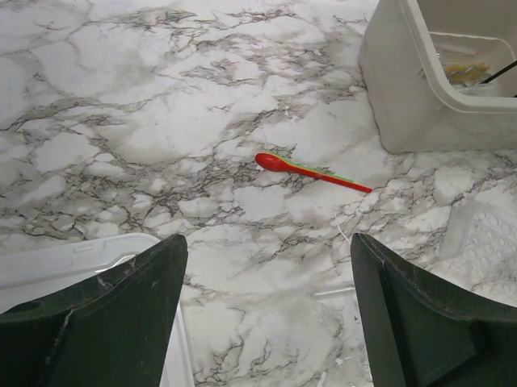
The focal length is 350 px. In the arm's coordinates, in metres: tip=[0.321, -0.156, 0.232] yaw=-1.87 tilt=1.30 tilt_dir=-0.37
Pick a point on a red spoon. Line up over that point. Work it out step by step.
Red spoon: at (268, 160)
Where the gripper would land: (224, 304)
Error right in the image: about 0.039 m
Error up in the image: about 0.159 m
Image right, in the arm's axes = (cos(yaw), sin(yaw)) = (cos(-1.87), sin(-1.87)) = (-0.295, -0.956)
Image up, in the arm's axes = (-sin(yaw), cos(yaw)) = (0.956, -0.295)
Move = error right * image right + error up * image up = 0.039 * (-0.295, -0.956) + 0.159 * (0.956, -0.295) = (0.140, -0.084) m
Goal = tip + move = (0.321, -0.156) + (0.140, -0.084) = (0.461, -0.240) m
Length of the move = sqrt(0.140^2 + (-0.084)^2) = 0.163 m
Lined up before moving (within 0.02 m)? 0.163 >= 0.02, so no
